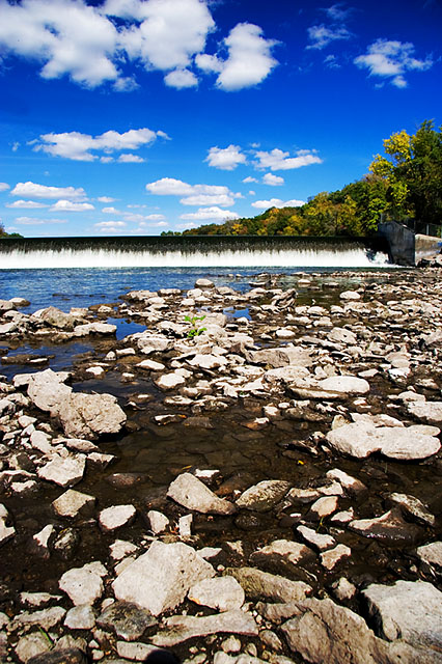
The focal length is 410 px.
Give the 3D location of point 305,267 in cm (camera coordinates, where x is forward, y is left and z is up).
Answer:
(3466, -720, 552)

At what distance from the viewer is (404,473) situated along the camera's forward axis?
400 cm

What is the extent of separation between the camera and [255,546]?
120 inches

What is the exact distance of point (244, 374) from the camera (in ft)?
21.7

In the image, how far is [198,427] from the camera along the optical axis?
5020 mm

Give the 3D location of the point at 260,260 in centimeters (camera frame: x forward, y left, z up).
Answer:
(3500, -343, 611)

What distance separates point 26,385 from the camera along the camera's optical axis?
6168 mm

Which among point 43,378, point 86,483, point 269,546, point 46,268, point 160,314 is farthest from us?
point 46,268

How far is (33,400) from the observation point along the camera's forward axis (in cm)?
536

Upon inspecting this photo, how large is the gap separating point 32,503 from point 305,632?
2.46m

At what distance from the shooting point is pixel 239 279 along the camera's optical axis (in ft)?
78.5

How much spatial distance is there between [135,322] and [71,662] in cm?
1011

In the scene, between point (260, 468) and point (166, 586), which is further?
point (260, 468)

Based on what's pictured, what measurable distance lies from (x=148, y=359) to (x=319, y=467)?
14.5 feet

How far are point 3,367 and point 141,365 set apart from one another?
8.64 feet

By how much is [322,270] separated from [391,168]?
28.9 meters

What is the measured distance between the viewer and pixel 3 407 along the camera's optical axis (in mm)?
5125

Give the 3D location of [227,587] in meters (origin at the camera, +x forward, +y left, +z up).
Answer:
(2.56, -0.04, -1.61)

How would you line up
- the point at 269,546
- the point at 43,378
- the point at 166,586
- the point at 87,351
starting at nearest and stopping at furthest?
the point at 166,586 < the point at 269,546 < the point at 43,378 < the point at 87,351

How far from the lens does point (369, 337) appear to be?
8992mm

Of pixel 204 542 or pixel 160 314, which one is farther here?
pixel 160 314

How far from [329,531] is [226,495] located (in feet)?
3.12

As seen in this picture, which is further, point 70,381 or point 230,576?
point 70,381
